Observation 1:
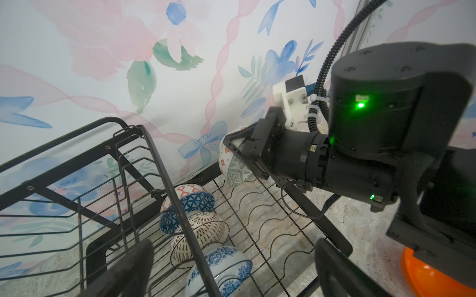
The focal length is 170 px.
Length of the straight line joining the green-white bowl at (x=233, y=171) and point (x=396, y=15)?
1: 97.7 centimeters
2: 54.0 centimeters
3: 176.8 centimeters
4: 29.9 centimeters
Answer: 2
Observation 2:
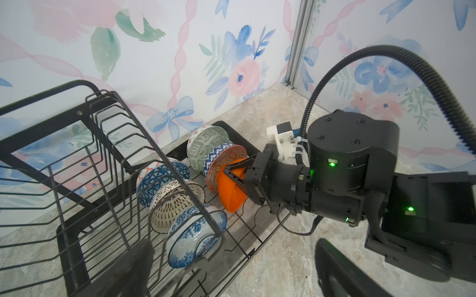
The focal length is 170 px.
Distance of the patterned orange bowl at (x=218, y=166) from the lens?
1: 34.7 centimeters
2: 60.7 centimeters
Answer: 1
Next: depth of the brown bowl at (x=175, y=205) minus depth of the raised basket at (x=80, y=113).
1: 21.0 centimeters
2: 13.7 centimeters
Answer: 2
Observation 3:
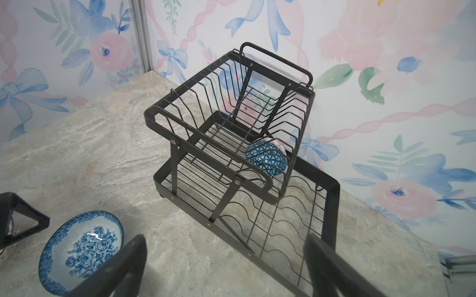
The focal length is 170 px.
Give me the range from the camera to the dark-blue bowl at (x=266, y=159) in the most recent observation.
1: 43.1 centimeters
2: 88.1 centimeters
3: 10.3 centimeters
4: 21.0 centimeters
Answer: 1
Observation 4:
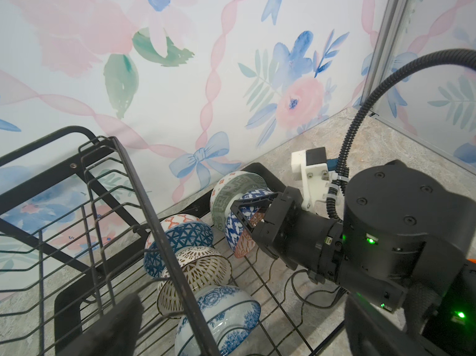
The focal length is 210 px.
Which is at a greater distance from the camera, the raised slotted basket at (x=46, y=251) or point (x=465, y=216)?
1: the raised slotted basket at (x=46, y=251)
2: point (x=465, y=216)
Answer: 1
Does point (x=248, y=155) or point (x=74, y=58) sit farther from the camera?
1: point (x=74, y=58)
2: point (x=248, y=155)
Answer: 2
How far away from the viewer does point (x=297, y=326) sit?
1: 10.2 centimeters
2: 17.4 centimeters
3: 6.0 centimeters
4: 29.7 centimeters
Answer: 4
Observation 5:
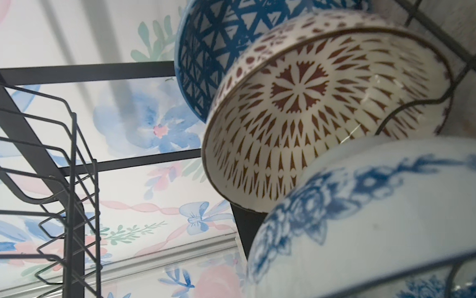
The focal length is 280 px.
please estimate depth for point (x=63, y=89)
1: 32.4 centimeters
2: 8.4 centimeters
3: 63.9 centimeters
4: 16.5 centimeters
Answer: 1
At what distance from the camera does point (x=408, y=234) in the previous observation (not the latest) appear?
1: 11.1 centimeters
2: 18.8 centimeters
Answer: 1
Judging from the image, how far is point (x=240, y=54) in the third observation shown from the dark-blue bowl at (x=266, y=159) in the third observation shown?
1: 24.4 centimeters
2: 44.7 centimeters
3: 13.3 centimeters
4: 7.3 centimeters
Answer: 1
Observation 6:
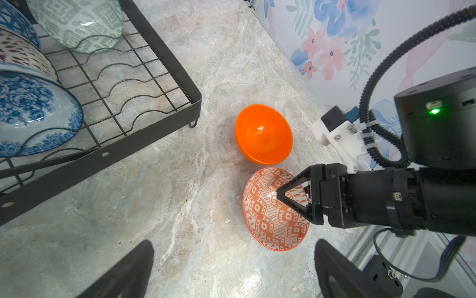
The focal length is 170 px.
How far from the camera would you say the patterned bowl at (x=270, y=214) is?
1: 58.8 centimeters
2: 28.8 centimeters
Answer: 2
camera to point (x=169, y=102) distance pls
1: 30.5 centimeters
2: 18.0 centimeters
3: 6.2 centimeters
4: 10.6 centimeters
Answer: 1
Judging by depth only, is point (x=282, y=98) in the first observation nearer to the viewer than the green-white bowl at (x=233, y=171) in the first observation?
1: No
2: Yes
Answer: 2
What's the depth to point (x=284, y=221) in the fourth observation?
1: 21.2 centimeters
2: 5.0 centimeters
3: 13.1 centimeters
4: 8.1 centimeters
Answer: 1
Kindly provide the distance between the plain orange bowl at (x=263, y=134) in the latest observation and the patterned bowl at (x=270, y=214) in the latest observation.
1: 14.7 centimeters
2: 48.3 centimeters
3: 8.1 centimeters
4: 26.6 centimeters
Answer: 1
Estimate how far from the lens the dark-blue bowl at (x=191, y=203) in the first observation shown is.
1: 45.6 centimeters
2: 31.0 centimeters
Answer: 2
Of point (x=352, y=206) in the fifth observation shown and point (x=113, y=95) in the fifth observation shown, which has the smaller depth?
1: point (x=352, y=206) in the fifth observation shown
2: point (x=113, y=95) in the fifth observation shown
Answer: 1
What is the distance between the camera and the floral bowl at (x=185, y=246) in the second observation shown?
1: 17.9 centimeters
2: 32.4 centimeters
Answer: 2
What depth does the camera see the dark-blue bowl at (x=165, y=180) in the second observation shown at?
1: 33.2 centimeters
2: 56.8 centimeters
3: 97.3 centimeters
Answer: 1
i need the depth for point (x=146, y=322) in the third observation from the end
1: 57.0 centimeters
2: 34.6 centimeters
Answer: 2
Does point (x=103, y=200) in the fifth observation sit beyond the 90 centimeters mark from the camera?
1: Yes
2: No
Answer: 2
